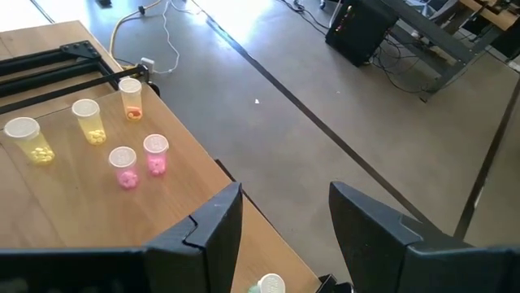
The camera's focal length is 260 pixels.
Q: If the pink bottle at (156, 145) drifted to the right in the image and the white cap at (22, 127) didn't move, would the two get closer horizontally?
A: no
Q: If the pink bottle at (156, 145) stays put and the white cap at (22, 127) is nudged sideways toward it, is the white cap at (22, 127) nudged right or left?
A: right
